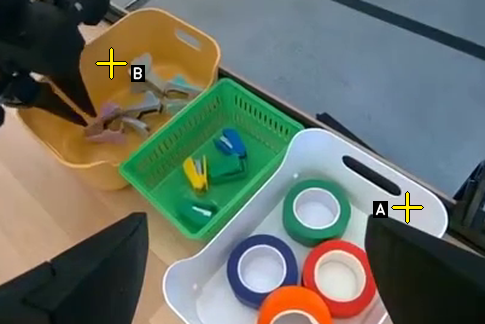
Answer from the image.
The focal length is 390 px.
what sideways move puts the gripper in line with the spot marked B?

It comes to 14.7 centimetres left.

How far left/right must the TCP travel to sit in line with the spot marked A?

I'd say 14.3 centimetres right.

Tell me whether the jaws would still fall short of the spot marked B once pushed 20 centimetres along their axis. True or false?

True.

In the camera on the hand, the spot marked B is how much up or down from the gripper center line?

0.2 centimetres up in the tool frame.

